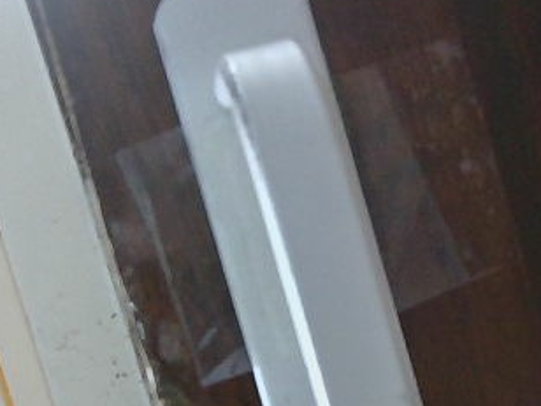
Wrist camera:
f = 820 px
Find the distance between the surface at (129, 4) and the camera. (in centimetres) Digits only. 25.6
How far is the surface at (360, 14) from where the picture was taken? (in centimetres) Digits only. 26.1
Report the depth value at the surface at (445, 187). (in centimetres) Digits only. 25.8
